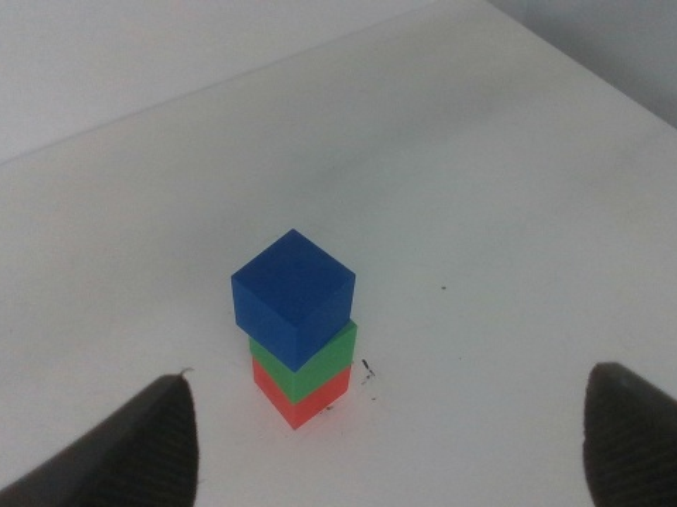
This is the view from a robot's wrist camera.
I'd like the distance from the camera to the surface at (601, 317). No need to be exact.
Answer:
Seen from the camera, the surface at (601, 317) lies at a depth of 551 millimetres.
Which is at a greater distance from the camera, the surface at (660, 359) or the surface at (595, 445)?
Answer:
Of the surface at (660, 359) and the surface at (595, 445), the more distant from the viewpoint is the surface at (660, 359).
What's the depth to the surface at (61, 71)? No need to be exact.
Answer:
The range from the camera to the surface at (61, 71) is 598 millimetres.
Verify: the surface at (638, 383) has smaller depth from the camera than the surface at (525, 152). Return a boolean.
Answer:
True
Work out how far the surface at (595, 445) is from the surface at (601, 317). No need to be exact.
Answer:
The distance of the surface at (595, 445) from the surface at (601, 317) is about 478 millimetres.
Tell me the distance from the camera to the surface at (382, 238). No need to be exact.
Answer:
The distance from the camera to the surface at (382, 238) is 593 millimetres.
How far are the surface at (525, 152) and the surface at (638, 383) from each other? No need to be exact.
Answer:
Measured point to point, the surface at (525, 152) and the surface at (638, 383) are 601 millimetres apart.
What's the distance between the surface at (660, 359) and the surface at (382, 238)? No need to be exact.
Answer:
The direct distance between the surface at (660, 359) and the surface at (382, 238) works out to 260 millimetres.
